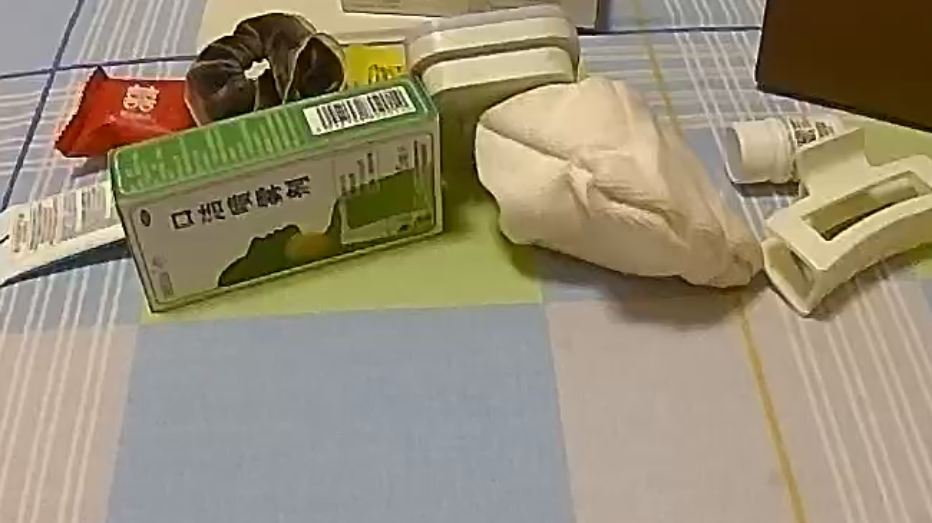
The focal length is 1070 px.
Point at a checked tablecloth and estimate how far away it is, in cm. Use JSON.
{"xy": [393, 473], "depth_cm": 33.8}
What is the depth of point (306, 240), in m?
0.38
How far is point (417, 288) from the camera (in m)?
0.39
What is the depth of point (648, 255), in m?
0.36
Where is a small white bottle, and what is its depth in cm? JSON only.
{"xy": [762, 146], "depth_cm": 41.0}
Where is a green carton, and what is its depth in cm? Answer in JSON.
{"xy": [286, 201], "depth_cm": 36.6}
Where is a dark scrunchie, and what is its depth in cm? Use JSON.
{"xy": [264, 72], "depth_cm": 42.0}
